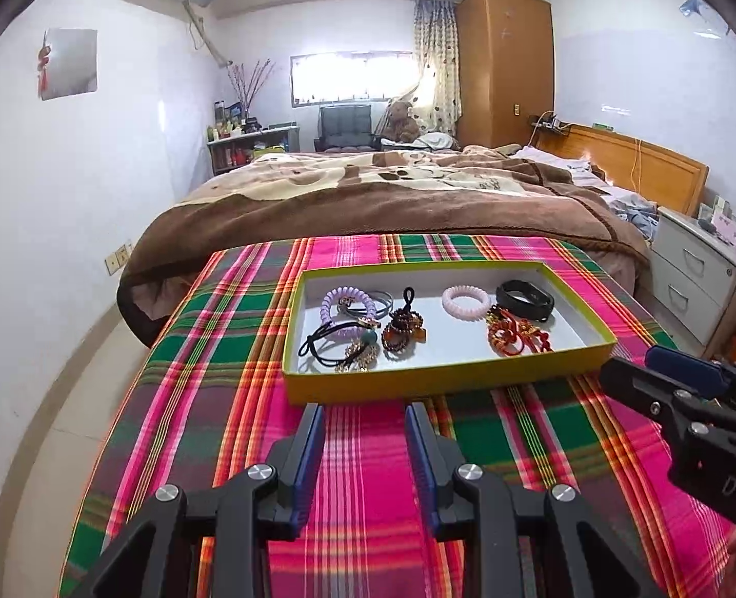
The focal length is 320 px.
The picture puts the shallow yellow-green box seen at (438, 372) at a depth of 20.2 cm.
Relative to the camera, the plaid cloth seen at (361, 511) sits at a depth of 14.8 cm.
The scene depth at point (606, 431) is 17.4 cm.
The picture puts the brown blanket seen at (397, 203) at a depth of 82.5 cm.
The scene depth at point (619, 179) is 121.2 cm.
